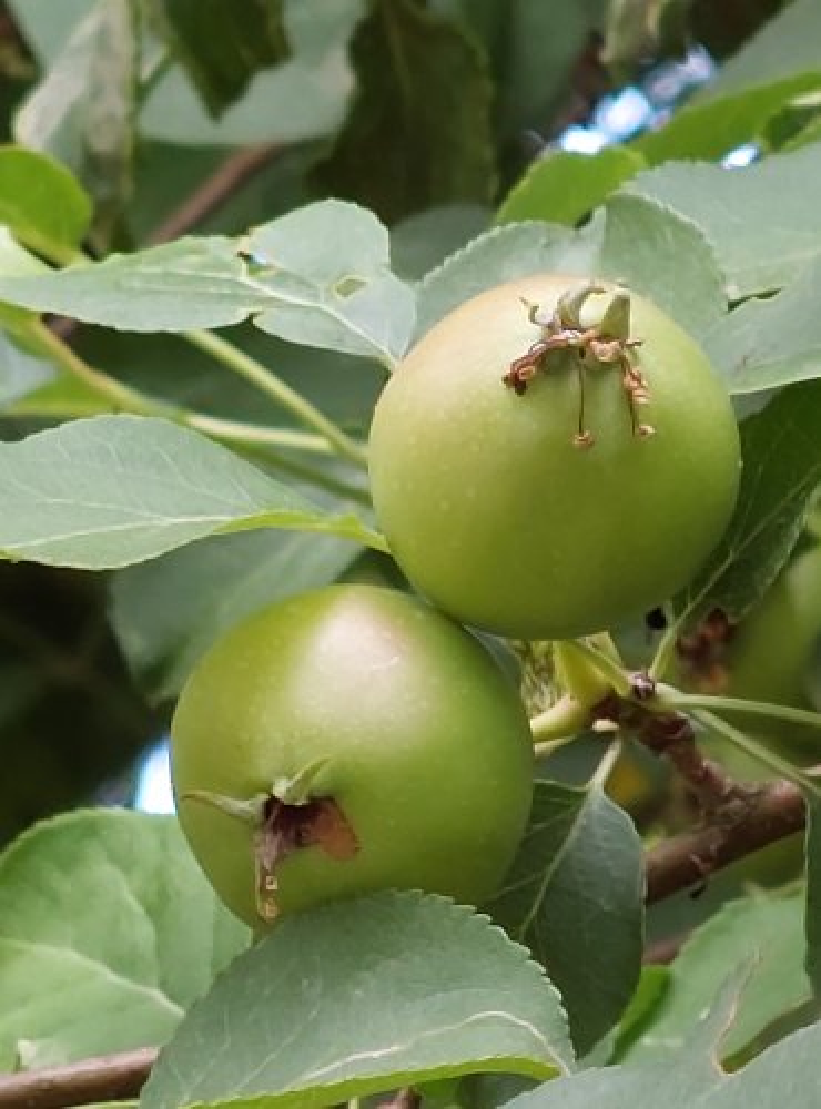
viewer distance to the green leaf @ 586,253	37 centimeters.
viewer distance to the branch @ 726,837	38 centimeters.
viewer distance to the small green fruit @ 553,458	30 centimeters.
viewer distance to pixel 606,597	31 centimeters.
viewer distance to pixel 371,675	31 centimeters.
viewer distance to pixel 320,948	31 centimeters.
